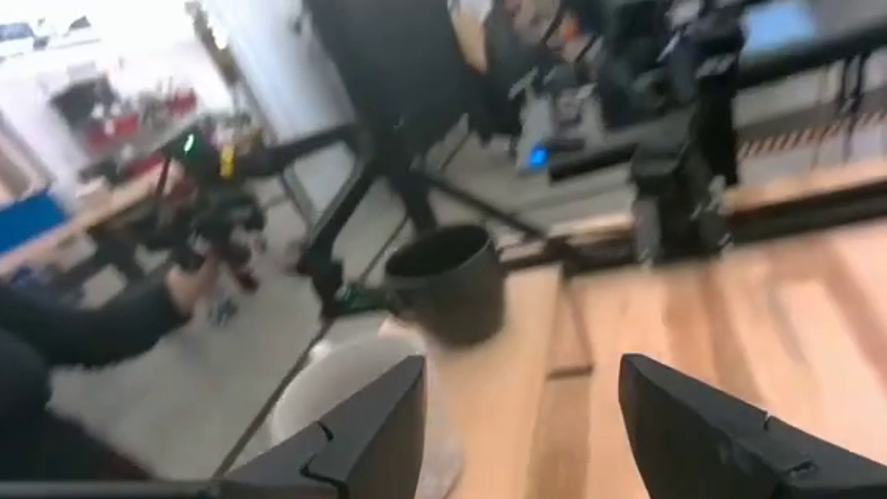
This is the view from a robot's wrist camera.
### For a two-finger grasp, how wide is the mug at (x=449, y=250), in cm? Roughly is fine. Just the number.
10

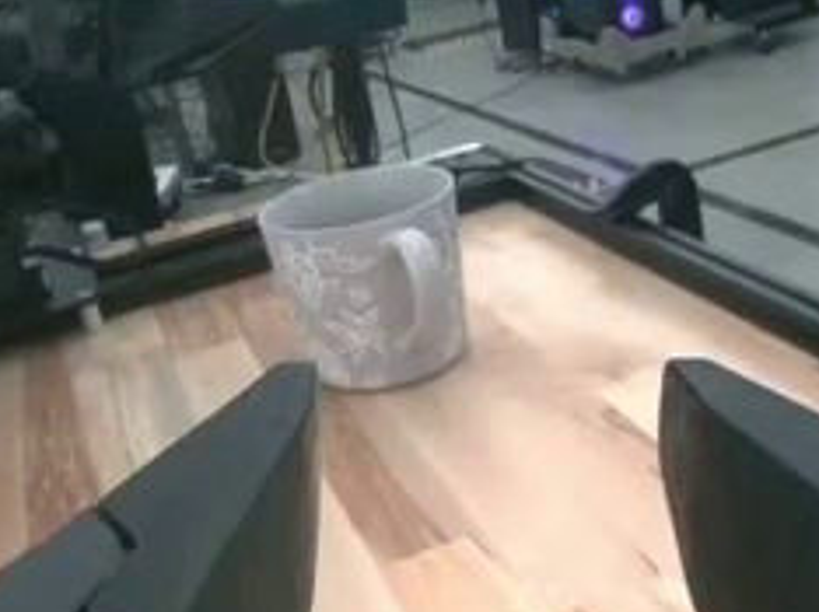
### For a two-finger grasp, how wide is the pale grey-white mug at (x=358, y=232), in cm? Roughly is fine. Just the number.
9

